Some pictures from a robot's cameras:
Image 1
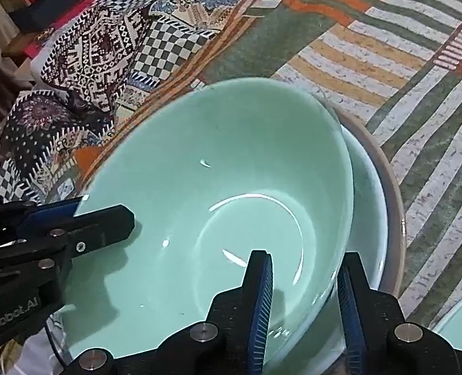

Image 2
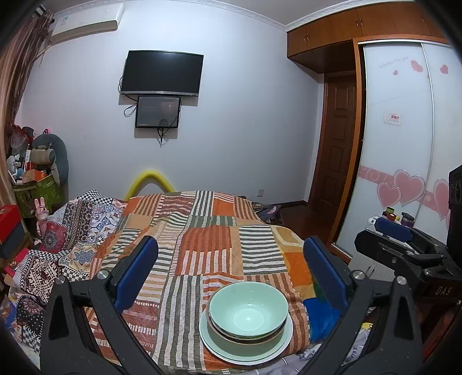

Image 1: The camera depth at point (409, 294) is 0.153m.
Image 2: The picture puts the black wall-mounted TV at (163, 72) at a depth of 1.268m.
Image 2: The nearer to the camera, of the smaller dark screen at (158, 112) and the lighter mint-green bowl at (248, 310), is the lighter mint-green bowl.
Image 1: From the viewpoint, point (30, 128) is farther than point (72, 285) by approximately 0.370m.
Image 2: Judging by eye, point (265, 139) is 1.989m from the camera.
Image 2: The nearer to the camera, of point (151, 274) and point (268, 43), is point (151, 274).
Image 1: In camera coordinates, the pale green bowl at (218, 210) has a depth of 0.180m.
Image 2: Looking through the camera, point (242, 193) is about 2.094m away.
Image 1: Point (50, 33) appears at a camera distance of 0.685m.
